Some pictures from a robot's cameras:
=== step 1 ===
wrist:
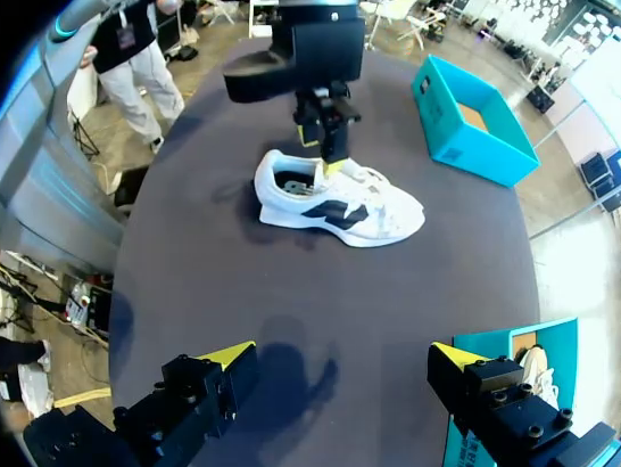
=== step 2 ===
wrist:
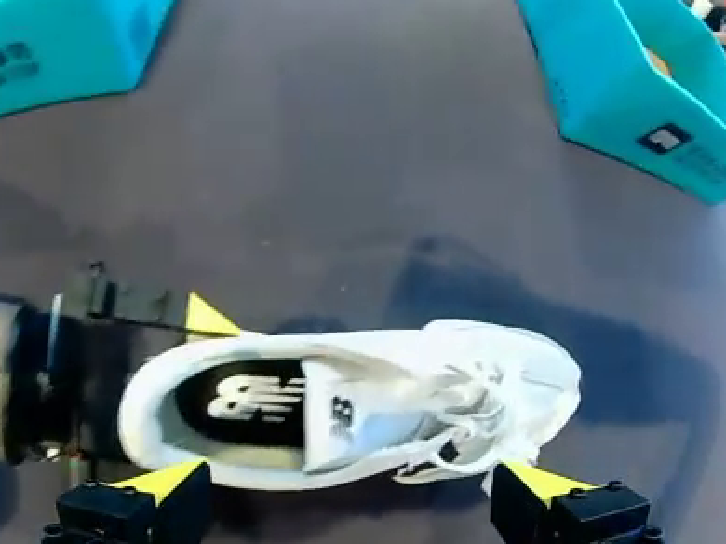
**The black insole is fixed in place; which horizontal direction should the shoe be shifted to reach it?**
Left.

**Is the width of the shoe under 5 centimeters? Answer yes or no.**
No.

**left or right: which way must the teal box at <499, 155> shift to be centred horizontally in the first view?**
Left.

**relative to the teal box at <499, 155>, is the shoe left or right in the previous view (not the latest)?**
Left.

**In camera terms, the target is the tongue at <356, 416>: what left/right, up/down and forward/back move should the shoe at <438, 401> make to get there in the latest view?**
4.1 centimeters left, 0.3 centimeters down and 1.9 centimeters back.

